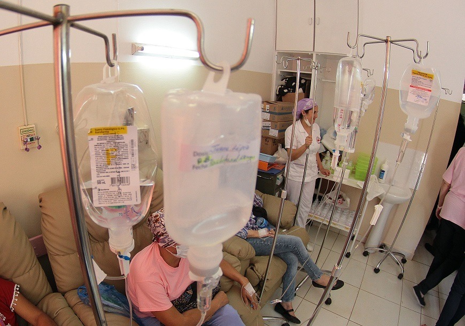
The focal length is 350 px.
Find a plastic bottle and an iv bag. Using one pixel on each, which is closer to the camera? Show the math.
Plastic bottle: at (347, 97), depth ≈ 79.5 cm
Iv bag: at (209, 166), depth ≈ 34.6 cm
Depths: 34.6 < 79.5
Closer: iv bag
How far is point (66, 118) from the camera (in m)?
0.335
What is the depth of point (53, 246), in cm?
80.9
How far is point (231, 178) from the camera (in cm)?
36.5
